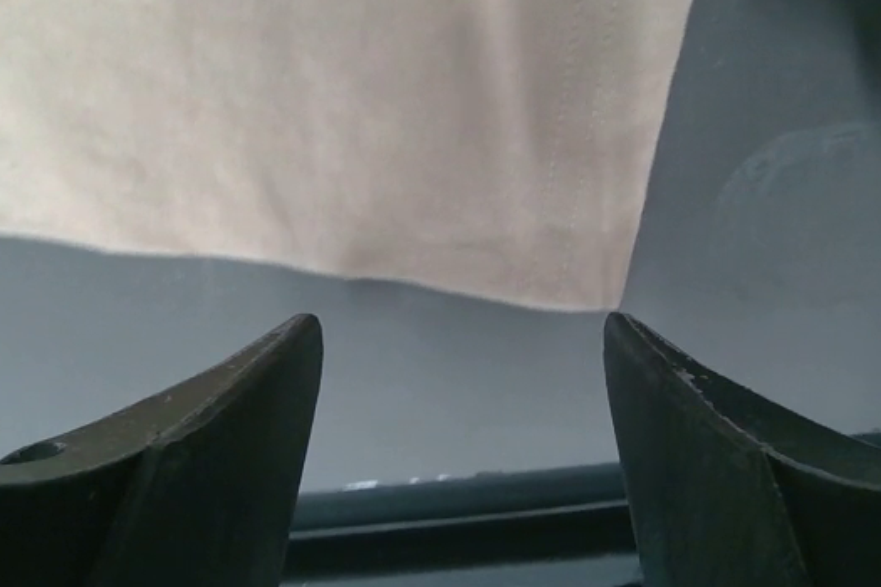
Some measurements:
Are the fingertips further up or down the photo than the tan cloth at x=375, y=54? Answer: Down.
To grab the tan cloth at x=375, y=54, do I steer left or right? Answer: Left.
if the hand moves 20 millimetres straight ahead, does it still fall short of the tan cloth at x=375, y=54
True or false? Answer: True.
